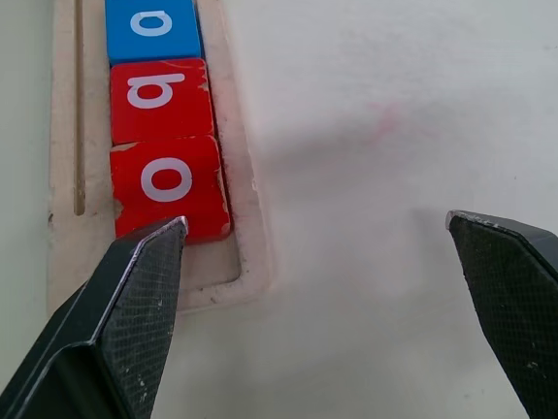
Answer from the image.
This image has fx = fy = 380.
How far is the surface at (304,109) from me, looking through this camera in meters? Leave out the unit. 0.139
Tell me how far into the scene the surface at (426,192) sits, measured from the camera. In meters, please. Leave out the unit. 0.131
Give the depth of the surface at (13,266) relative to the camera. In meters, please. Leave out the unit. 0.102
